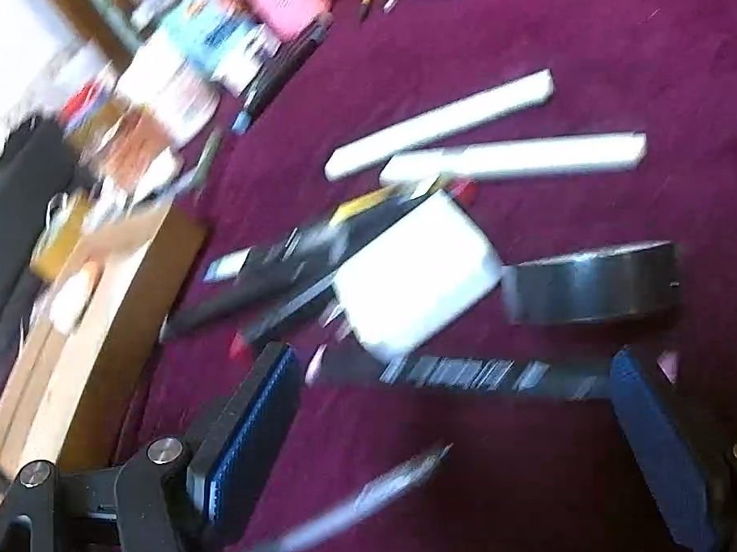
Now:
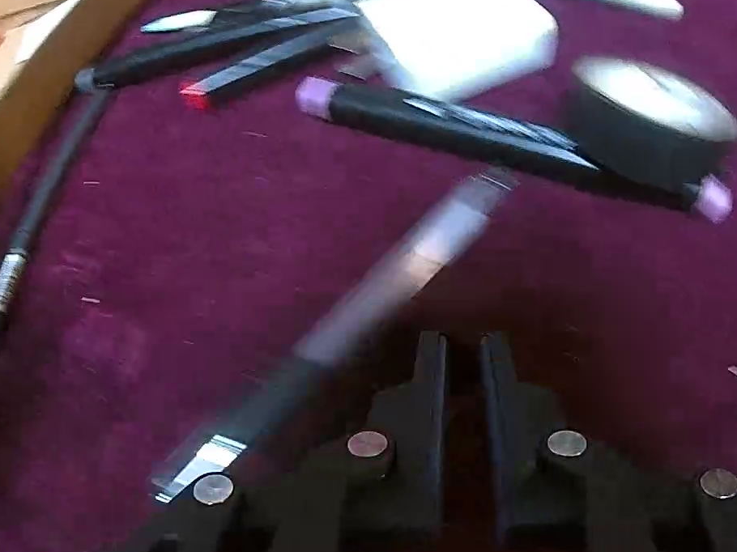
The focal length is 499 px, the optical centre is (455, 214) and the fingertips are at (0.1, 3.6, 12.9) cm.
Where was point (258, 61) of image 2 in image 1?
[283, 311]
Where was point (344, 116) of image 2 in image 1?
[336, 381]
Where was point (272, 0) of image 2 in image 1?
[291, 241]
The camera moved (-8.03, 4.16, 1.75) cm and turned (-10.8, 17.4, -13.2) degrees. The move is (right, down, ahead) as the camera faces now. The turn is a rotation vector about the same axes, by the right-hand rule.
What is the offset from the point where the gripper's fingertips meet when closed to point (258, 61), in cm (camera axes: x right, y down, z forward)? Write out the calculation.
Same point in image 1: (283, 311)
Lens distortion: significant, but it mostly cancels in the depth
Without the rotation = (283, 311) rotated by (10.8, -17.4, 13.2) degrees = (81, 157)
Parallax in x = 81 - 258 = -177 px
Pixels from centre = 81 - 455 = -374 px
Depth = (focal length · move right - pixels from centre · move ahead) / parallax = (499 · (-8.03) - (-374) · 1.75) / (-177) = (-4006.97 - (-654.5)) / (-177) = -3352.47 / (-177) = 18.9 cm
Right of the camera ≈ -8.2 cm
Down from the camera ≈ -6.4 cm
From the fingertips = (right, down, depth) - fingertips = (-8.2, -6.4, 18.9) - (0.1, 3.6, 12.9) = (-8.3, -10.0, 6.0) cm
If I closed now, would that point be between the fingertips? no
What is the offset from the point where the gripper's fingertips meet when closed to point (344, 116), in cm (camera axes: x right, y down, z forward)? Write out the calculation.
Same point in image 1: (336, 381)
Lens distortion: small
Without the rotation = (336, 381) rotated by (10.8, -17.4, 13.2) degrees = (138, 245)
Parallax in x = 138 - 344 = -206 px
Pixels from centre = 138 - 455 = -317 px
Depth = (focal length · move right - pixels from centre · move ahead) / parallax = (499 · (-8.03) - (-317) · 1.75) / (-206) = (-4006.97 - (-554.75)) / (-206) = -3452.22 / (-206) = 16.8 cm
Right of the camera = (x - centre x) · depth / focal length = (344 - 455) · 16.8 / 499 = -3.7 cm
Down from the camera = (y - centre y) · depth / focal length = (116 - 214) · 16.8 / 499 = -3.3 cm
From the fingertips = (right, down, depth) - fingertips = (-3.7, -3.3, 16.8) - (0.1, 3.6, 12.9) = (-3.8, -6.9, 3.9) cm
If I closed now, would that point be between the fingertips? no
